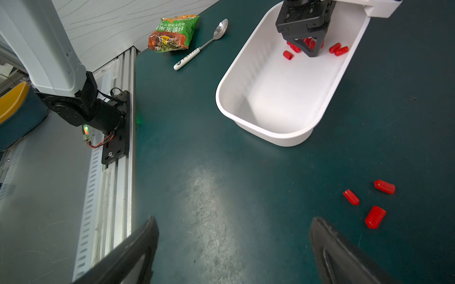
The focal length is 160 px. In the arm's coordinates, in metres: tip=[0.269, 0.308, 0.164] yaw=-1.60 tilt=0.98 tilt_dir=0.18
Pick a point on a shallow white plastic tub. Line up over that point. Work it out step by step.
Shallow white plastic tub: at (274, 93)
Where the gripper would land: (263, 230)
Gap right in the image ≈ 0.040 m
Gap up in the image ≈ 0.220 m
Image right, in the arm's axes = (cos(yaw), sin(yaw)) = (cos(-1.60), sin(-1.60)) = (-0.029, -1.000)
Image up, in the arm's axes = (-sin(yaw), cos(yaw)) = (1.000, -0.029)
Move = gap right × image right + gap up × image up = 0.040 × (-0.029, -1.000) + 0.220 × (1.000, -0.029) = (0.219, -0.046) m
Target = tip + move = (0.269, 0.308) + (0.219, -0.046) = (0.488, 0.262) m
Length of the move = √(0.219² + (-0.046)²) = 0.224 m
Lined up already (within 0.02 m)? 0.224 ≥ 0.02, so no
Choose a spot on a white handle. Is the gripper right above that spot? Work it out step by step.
White handle: at (188, 57)
Where the gripper would land: (263, 230)
Gap right in the image ≈ -0.168 m
Gap up in the image ≈ 0.386 m
Image right, in the arm's axes = (cos(yaw), sin(yaw)) = (cos(-1.60), sin(-1.60)) = (-0.029, -1.000)
Image up, in the arm's axes = (-sin(yaw), cos(yaw)) = (1.000, -0.029)
Move = gap right × image right + gap up × image up = -0.168 × (-0.029, -1.000) + 0.386 × (1.000, -0.029) = (0.391, 0.157) m
Target = tip + move = (0.269, 0.308) + (0.391, 0.157) = (0.660, 0.465) m
Length of the move = √(0.391² + 0.157²) = 0.421 m
Lined up (within 0.02 m)? 0.421 ≥ 0.02, so no
